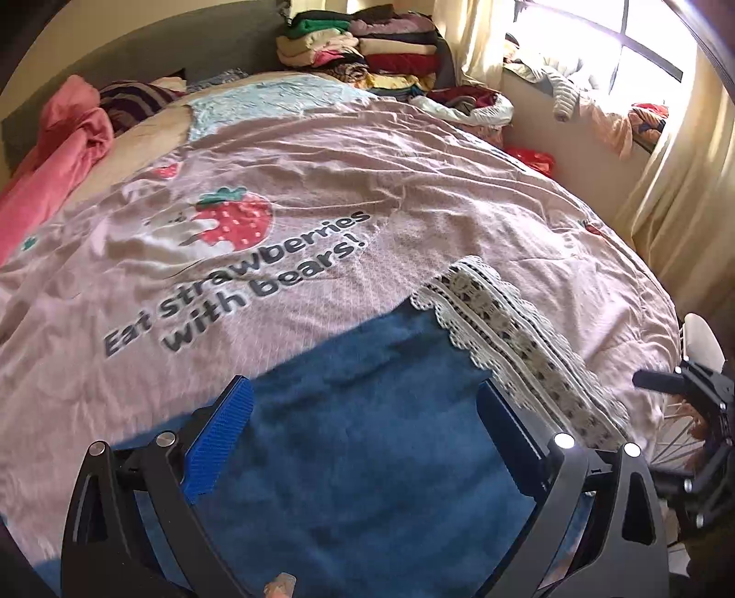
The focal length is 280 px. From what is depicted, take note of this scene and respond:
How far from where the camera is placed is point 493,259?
0.757 feet

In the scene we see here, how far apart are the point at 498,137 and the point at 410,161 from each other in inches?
48.90

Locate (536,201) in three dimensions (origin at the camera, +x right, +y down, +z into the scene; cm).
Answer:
(22.8, -13.5, 30.8)

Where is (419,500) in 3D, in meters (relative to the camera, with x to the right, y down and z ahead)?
(0.027, 0.098, 0.114)

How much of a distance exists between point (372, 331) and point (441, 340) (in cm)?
4.3

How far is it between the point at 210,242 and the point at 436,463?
0.245 metres

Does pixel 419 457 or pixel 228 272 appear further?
pixel 228 272

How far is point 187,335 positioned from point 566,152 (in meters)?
1.703

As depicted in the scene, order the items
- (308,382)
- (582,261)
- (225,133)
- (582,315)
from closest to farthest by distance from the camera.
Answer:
(308,382), (582,315), (582,261), (225,133)

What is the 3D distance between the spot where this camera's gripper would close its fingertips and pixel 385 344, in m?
0.038

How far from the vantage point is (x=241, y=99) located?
0.684 meters

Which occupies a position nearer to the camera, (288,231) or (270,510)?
(270,510)

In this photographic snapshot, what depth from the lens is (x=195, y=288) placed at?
0.192 meters

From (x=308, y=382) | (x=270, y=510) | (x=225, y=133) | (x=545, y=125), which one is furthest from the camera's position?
(x=545, y=125)

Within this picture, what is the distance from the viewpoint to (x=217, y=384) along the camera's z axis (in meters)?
0.152

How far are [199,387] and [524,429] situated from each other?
0.173 meters

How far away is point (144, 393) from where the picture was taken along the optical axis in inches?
5.54

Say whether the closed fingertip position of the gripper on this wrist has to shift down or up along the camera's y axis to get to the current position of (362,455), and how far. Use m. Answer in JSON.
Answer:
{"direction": "down", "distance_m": 0.042}

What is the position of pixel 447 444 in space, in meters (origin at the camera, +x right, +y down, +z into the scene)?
(0.044, 0.075, 0.132)

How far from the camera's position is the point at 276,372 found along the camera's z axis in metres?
0.153

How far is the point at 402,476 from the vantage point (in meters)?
0.121

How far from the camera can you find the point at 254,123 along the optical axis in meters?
0.413

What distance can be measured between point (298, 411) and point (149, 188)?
15.09 inches

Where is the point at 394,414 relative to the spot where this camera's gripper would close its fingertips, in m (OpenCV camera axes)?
(0.016, 0.025, 0.011)

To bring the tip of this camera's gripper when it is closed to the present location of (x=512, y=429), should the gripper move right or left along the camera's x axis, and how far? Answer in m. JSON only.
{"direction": "right", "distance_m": 0.048}

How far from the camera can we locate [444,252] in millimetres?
239
